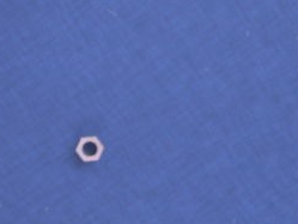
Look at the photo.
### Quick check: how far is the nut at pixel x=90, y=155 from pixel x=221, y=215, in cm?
Roughly 8.3 centimetres.

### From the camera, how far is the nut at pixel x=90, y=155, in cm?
Roughly 18.9 centimetres.

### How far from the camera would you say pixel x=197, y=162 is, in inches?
Roughly 8.0 inches.

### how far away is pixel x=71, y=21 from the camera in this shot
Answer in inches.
Roughly 7.0 inches.

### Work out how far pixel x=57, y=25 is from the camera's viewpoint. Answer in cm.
Roughly 17.7 centimetres.

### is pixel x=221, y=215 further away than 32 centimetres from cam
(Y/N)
N.

